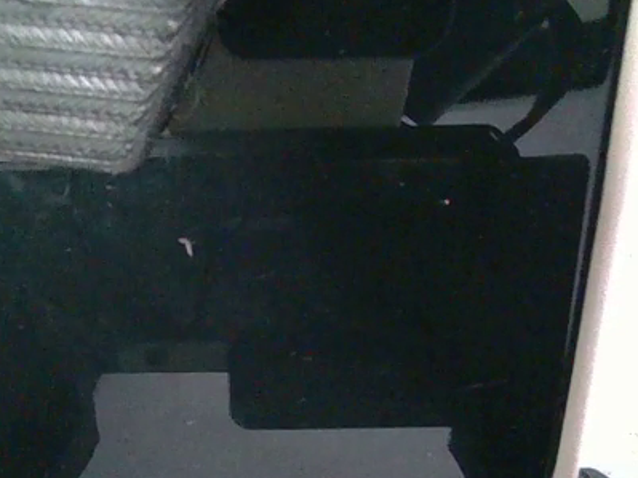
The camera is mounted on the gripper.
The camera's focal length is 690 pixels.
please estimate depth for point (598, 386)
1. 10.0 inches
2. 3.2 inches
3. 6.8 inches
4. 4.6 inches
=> 1. 10.0 inches
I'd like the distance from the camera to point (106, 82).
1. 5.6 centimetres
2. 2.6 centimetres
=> 1. 5.6 centimetres
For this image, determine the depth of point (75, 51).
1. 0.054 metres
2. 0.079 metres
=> 1. 0.054 metres
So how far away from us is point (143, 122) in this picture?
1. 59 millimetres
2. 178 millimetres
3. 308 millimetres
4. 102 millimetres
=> 1. 59 millimetres
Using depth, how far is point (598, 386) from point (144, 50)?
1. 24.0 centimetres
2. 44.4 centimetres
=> 1. 24.0 centimetres
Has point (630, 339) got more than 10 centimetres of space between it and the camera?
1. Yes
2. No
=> 1. Yes
